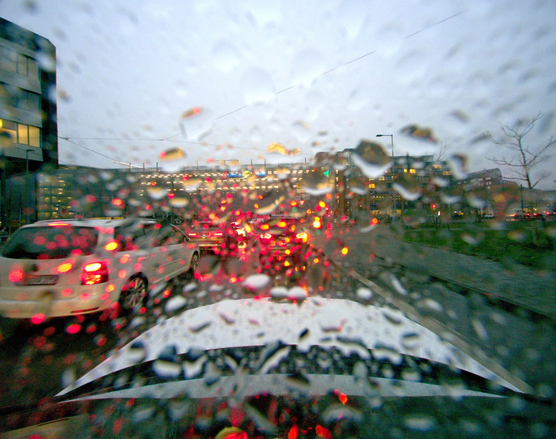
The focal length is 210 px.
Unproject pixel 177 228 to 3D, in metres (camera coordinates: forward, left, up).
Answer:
(5.47, 2.75, -0.26)

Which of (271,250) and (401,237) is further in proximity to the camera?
(401,237)

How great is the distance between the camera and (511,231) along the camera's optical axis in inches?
538

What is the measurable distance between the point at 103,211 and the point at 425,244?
11.3 m

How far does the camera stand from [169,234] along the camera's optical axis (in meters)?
4.59

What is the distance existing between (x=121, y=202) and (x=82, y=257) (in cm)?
4417

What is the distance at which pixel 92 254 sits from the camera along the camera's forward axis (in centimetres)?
308

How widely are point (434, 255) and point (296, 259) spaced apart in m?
4.93

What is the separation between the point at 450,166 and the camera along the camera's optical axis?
1460 cm

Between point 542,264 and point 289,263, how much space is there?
687cm

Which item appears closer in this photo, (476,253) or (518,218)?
(476,253)

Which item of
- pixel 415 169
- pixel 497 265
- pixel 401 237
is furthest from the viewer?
pixel 415 169

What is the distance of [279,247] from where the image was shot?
7230 mm

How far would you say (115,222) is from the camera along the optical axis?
354 centimetres

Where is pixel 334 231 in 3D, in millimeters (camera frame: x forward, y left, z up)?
(21338, -5426, -1364)

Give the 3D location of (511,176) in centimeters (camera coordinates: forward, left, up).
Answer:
(843, -930, 168)

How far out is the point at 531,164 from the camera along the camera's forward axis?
8211 millimetres

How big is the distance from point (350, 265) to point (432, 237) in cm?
883

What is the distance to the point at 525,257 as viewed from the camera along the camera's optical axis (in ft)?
20.4

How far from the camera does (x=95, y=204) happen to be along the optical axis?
11.1ft

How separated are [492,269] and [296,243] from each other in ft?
17.5

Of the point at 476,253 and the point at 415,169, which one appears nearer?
the point at 476,253

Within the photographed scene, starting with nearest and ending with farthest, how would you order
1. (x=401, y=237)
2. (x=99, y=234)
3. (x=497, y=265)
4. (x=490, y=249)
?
1. (x=99, y=234)
2. (x=497, y=265)
3. (x=490, y=249)
4. (x=401, y=237)
